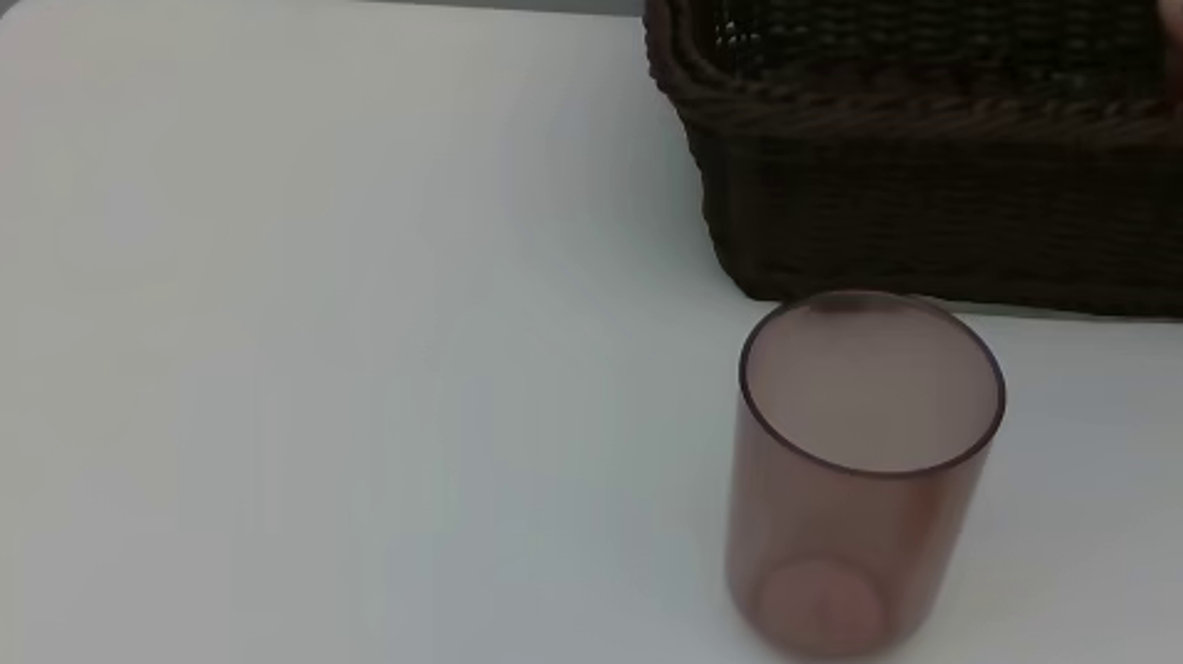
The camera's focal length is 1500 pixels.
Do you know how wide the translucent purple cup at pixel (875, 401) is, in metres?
Around 0.064 metres.
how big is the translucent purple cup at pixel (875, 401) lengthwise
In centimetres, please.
Around 10.7 centimetres.
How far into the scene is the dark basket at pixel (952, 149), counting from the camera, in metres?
Around 0.476 metres.
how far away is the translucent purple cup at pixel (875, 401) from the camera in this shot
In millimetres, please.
Around 436 millimetres.
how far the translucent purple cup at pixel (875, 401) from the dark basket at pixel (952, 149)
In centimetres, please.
Around 9.6 centimetres.
